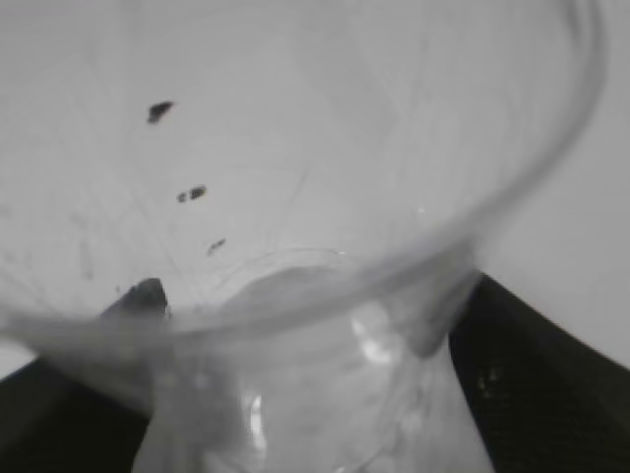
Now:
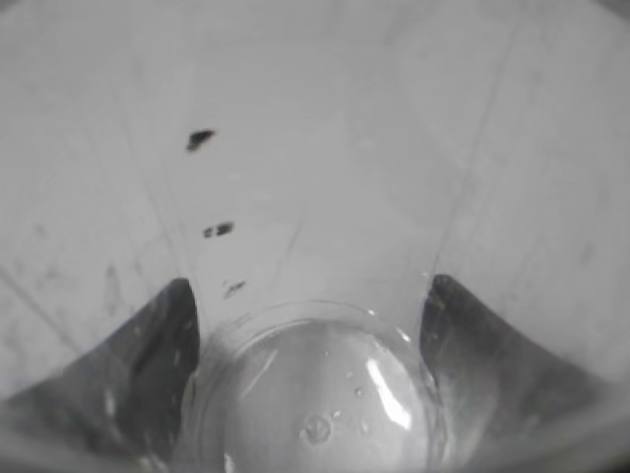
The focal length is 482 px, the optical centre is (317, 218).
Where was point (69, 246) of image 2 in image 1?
[90, 191]
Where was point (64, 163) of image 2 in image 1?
[81, 116]
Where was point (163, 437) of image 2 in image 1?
on the gripper
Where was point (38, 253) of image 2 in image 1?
[62, 197]
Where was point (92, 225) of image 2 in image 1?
[110, 172]
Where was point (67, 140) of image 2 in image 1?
[82, 96]
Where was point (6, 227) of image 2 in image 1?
[30, 174]
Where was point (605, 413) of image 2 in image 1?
on the gripper
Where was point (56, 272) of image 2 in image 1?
[80, 214]
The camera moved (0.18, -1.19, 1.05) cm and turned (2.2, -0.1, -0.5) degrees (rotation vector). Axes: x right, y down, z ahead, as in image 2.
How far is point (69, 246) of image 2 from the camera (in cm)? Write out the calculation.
Same point in image 1: (90, 191)
Lens distortion: small
Without the rotation = (90, 191) rotated by (-2.2, 0.1, 0.5) degrees = (92, 208)
Parallax in y = 208 - 246 = -38 px
Pixels from centre = 208 - 218 = -10 px
Depth = (focal length * move down - pixels from centre * move ahead) / parallax = (482 * (-1.19) - (-10) * 1.05) / (-38) = (-573.58 - (-10.5)) / (-38) = -563.08 / (-38) = 14.8 cm
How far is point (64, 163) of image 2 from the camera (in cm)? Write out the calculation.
Same point in image 1: (81, 116)
Lens distortion: small
Without the rotation = (81, 116) rotated by (-2.2, 0.1, 0.5) degrees = (85, 133)
Parallax in y = 133 - 163 = -30 px
Pixels from centre = 133 - 218 = -85 px
Depth = (focal length * move down - pixels from centre * move ahead) / parallax = (482 * (-1.19) - (-85) * 1.05) / (-30) = (-573.58 - (-89.25)) / (-30) = -484.33 / (-30) = 16.1 cm
